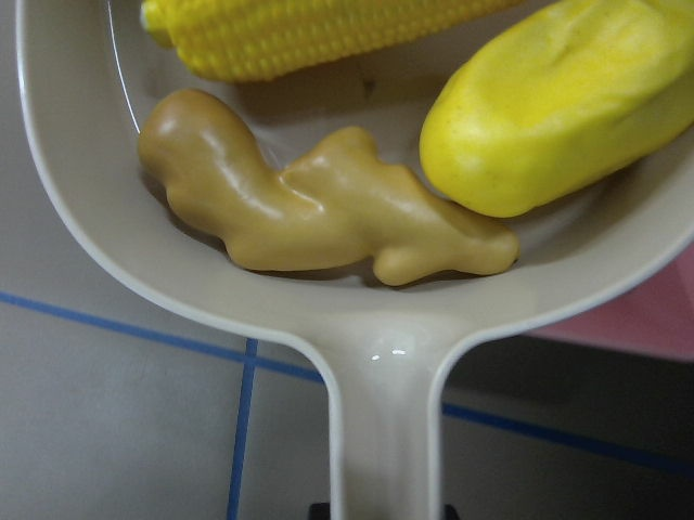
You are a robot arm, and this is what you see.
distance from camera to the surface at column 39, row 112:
0.160 metres
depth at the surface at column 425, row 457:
0.134 metres
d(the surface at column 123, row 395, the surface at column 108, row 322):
0.070 metres
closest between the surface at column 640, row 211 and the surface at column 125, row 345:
the surface at column 640, row 211
